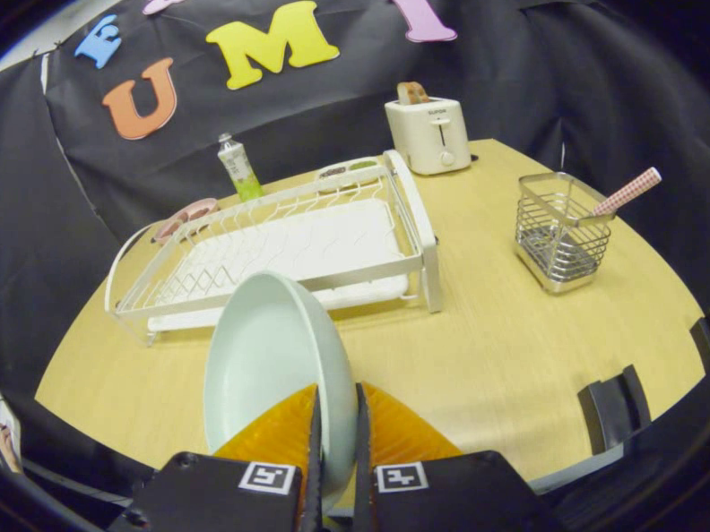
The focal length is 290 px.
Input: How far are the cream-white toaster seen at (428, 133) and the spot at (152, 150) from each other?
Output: About 33.9 in.
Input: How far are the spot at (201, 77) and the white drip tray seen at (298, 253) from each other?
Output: About 30.3 in.
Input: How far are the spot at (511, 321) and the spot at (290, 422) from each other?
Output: About 8.8 in.
